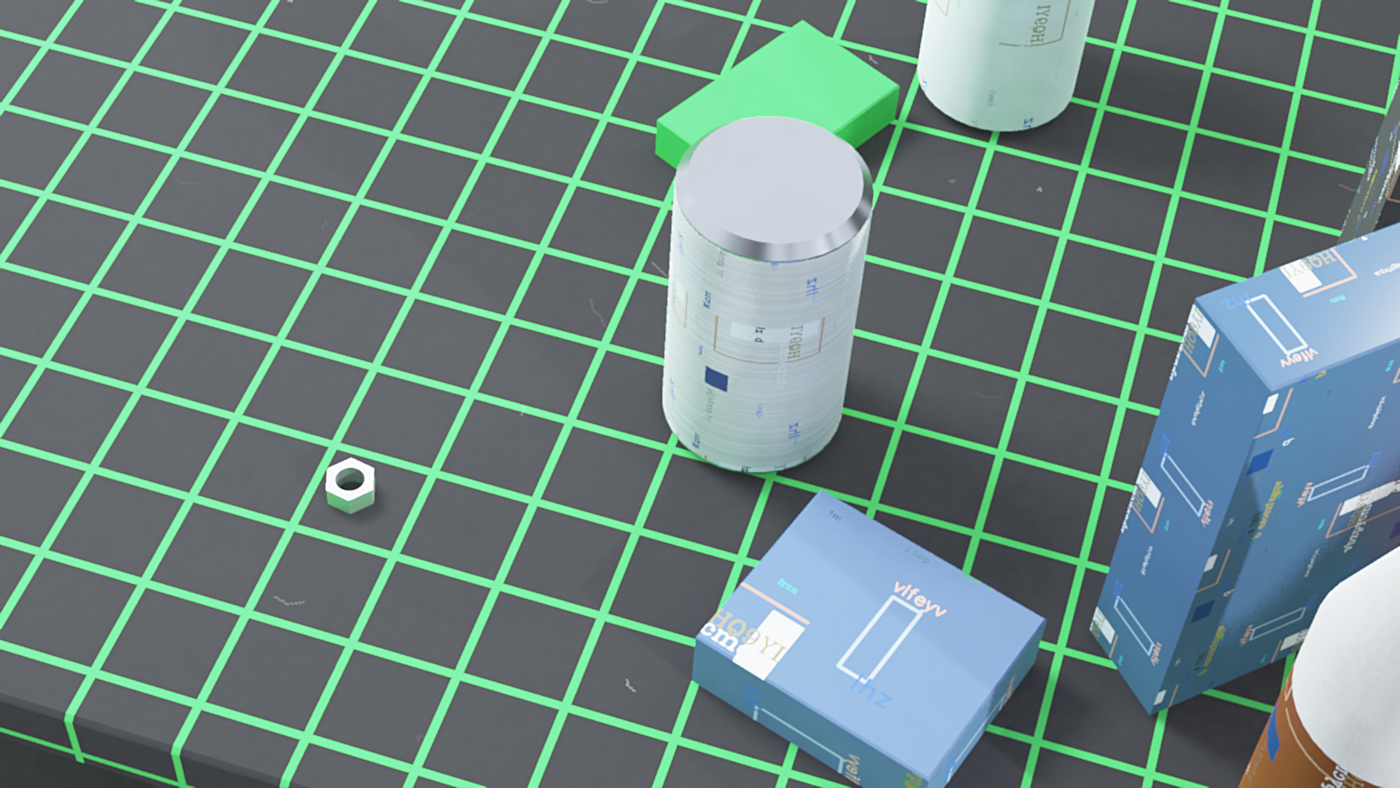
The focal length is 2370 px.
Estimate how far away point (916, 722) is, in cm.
76.1
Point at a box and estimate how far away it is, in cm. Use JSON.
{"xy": [867, 650], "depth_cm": 77.7}
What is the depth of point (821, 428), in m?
0.846
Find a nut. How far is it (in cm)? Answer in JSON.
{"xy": [348, 475], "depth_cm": 84.2}
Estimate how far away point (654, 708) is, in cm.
79.2
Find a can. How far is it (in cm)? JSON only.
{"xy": [763, 291], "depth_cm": 77.4}
